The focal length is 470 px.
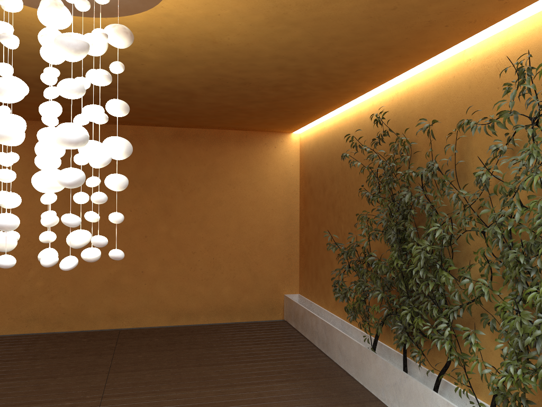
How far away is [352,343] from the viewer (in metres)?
4.97

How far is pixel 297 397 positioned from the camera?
14.4 ft

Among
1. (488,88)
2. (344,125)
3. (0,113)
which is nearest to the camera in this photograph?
(0,113)

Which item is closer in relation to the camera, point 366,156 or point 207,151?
point 366,156

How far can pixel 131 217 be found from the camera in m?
6.96

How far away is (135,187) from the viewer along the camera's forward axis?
6.98 meters

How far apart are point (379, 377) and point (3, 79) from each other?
3.85 m

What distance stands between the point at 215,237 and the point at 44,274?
248 cm

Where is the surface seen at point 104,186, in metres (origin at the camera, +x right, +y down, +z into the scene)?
(-2.45, -0.24, 6.87)

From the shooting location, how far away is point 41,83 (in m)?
4.65

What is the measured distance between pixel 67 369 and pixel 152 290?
2022 mm

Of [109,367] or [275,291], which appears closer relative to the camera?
[109,367]

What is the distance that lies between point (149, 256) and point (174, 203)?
0.87 metres

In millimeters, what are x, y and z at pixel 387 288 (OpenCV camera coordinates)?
(1063, 777, 4295)

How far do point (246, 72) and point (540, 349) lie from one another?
309cm

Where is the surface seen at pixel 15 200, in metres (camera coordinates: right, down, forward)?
(-1.28, -0.01, 2.34)

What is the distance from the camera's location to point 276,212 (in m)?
7.51

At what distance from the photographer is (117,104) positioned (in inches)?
95.8

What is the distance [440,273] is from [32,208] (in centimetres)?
572

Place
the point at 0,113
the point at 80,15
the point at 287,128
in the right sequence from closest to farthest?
the point at 0,113 → the point at 80,15 → the point at 287,128

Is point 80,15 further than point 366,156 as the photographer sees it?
No

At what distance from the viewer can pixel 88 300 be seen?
22.3 feet

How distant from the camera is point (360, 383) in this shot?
4.76 meters
